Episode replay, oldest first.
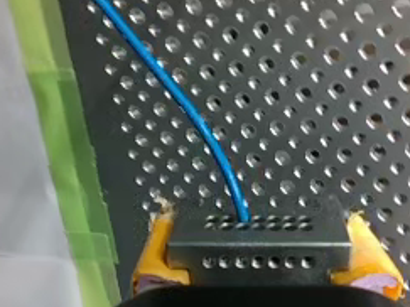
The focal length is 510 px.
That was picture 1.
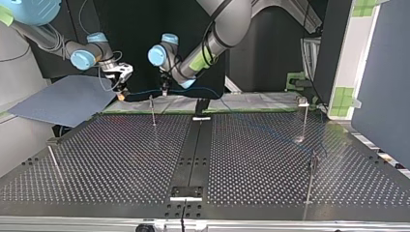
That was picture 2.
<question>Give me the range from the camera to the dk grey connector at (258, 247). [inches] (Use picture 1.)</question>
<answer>Roughly 4.3 in.</answer>
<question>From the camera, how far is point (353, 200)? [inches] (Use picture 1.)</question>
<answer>Roughly 12.4 in.</answer>
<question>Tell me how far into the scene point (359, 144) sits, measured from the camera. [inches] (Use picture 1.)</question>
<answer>Roughly 11.9 in.</answer>
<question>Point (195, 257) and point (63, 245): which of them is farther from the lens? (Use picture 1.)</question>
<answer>Point (63, 245).</answer>
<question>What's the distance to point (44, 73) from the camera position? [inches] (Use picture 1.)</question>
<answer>Roughly 14.8 in.</answer>
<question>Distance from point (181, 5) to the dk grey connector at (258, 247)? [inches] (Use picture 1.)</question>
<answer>Roughly 9.3 in.</answer>
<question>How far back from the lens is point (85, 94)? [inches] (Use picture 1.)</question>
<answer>Roughly 14.5 in.</answer>
